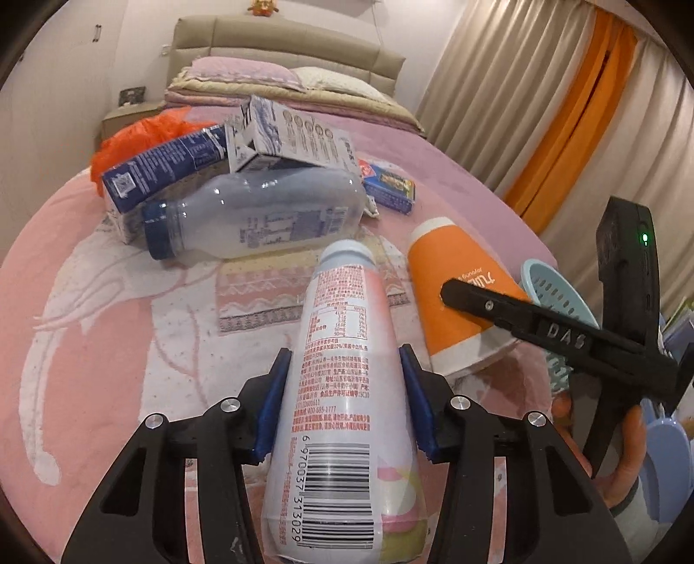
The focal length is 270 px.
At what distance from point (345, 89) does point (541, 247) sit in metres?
1.50

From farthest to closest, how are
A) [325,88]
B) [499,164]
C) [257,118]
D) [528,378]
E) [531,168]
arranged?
[499,164] → [531,168] → [325,88] → [528,378] → [257,118]

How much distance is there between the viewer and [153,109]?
116.2 cm

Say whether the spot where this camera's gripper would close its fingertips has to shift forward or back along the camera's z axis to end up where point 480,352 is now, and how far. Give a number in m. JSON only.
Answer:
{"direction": "forward", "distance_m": 0.026}

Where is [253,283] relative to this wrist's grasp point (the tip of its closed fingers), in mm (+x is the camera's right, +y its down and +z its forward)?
(-63, -38, 43)

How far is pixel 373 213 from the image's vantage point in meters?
0.26

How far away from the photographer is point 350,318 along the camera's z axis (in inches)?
4.39

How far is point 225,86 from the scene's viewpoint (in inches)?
39.90

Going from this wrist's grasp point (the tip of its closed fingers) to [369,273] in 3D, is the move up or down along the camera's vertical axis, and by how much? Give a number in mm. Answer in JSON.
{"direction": "up", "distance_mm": 42}

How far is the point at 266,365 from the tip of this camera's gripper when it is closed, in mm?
49

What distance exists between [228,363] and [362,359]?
85 millimetres

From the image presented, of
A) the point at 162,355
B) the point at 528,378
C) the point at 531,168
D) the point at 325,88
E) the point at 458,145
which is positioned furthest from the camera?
the point at 458,145

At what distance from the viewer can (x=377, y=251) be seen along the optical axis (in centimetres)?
23.6

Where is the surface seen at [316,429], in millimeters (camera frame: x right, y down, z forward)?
(-9, 43, 72)

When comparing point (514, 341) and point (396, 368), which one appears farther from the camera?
point (514, 341)

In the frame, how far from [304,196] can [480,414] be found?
163mm

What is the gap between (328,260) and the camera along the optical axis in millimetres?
145

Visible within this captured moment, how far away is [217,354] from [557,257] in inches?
80.94

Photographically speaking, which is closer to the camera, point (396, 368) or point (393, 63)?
point (396, 368)

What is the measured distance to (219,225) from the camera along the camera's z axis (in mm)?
153

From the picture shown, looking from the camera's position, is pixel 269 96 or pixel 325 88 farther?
pixel 325 88

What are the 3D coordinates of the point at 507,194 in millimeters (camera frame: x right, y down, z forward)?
(1238, -724, 1712)

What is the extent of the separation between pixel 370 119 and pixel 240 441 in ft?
6.04

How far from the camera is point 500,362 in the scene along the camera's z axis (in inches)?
7.85

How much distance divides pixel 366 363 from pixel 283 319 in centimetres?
8.6

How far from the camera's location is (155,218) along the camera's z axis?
13.1cm

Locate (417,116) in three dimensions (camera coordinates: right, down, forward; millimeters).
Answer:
(740, -1818, 2351)
